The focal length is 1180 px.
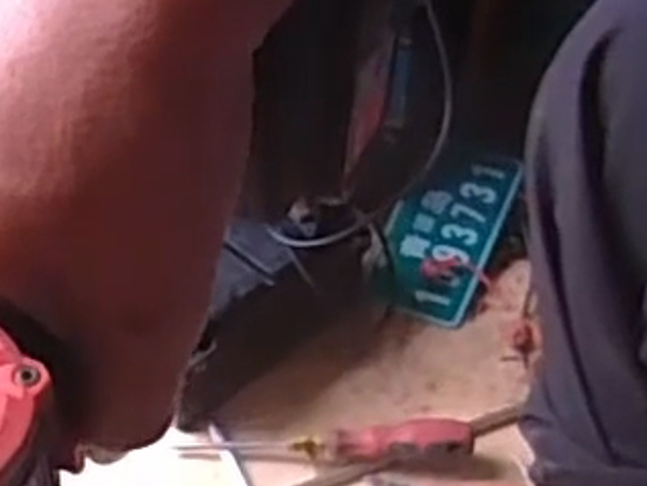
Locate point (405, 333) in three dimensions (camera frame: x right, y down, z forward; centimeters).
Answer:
(6.8, 7.7, 99.8)

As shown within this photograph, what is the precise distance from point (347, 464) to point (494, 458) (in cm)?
11.4

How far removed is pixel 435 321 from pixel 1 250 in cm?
79.6

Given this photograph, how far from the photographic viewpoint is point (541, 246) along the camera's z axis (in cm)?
49.7

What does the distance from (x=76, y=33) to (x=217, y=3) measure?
0.091 feet

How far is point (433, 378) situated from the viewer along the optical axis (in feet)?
3.123

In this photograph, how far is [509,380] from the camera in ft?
3.157

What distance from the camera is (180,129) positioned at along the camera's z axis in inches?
9.36

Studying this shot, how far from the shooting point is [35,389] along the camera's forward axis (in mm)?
227

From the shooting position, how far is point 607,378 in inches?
18.16

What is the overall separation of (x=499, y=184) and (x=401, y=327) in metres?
0.180

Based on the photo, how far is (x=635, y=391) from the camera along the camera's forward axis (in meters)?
0.450

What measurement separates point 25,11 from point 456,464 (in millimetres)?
715

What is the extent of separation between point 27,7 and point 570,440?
33.0 centimetres

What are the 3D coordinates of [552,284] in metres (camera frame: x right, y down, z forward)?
(0.095, 0.018, 0.504)

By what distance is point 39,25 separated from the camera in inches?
8.92

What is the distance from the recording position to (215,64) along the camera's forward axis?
236 millimetres

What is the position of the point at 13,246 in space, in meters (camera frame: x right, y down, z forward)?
(-0.062, 0.001, 0.233)
